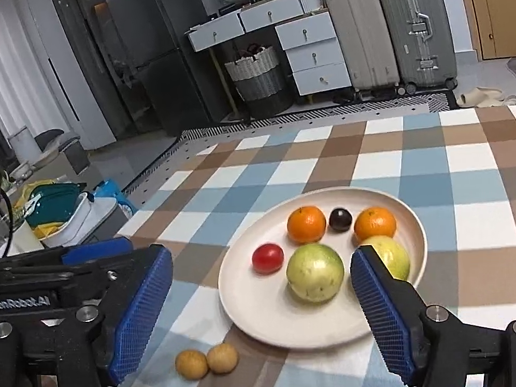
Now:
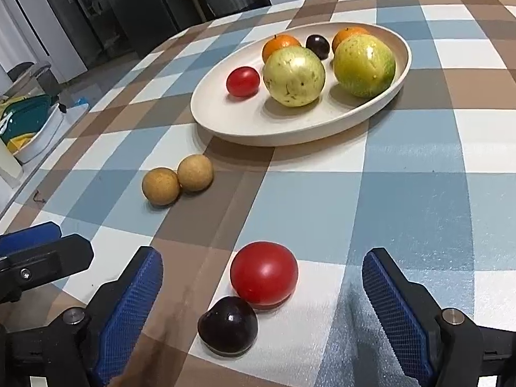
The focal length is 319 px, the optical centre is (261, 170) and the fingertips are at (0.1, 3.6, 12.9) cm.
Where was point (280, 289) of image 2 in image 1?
out of view
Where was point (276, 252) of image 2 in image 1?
out of view
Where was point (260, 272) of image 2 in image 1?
out of view
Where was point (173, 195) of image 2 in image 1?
[202, 373]
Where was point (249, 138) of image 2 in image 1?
[271, 340]
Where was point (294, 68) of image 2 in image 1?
[314, 277]
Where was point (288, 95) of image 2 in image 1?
[308, 296]
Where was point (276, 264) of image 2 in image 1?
out of view
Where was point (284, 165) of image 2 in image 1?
[298, 360]
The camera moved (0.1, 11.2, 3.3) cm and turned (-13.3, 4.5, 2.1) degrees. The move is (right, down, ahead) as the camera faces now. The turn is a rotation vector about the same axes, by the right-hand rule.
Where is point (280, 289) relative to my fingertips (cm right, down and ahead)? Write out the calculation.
In image 1: out of view, so can't triangulate
Estimated depth ≈ 15.2 cm
Right of the camera ≈ 1.0 cm
Down from the camera ≈ 6.0 cm
From the fingertips = (right, down, depth) - fingertips = (1.0, 6.0, 15.2) - (0.1, 3.6, 12.9) = (0.9, 2.4, 2.3) cm
If I closed now, would that point be between the fingertips? no
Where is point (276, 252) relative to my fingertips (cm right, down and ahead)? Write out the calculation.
In image 1: out of view, so can't triangulate
Estimated depth ≈ 15.8 cm
Right of the camera = (x - centre x) · depth / focal length = (276 - 261) · 15.8 / 319 = 0.7 cm
Down from the camera = (y - centre y) · depth / focal length = (252 - 170) · 15.8 / 319 = 4.1 cm
From the fingertips = (right, down, depth) - fingertips = (0.7, 4.1, 15.8) - (0.1, 3.6, 12.9) = (0.6, 0.5, 2.9) cm
If I closed now, would that point be between the fingertips? no
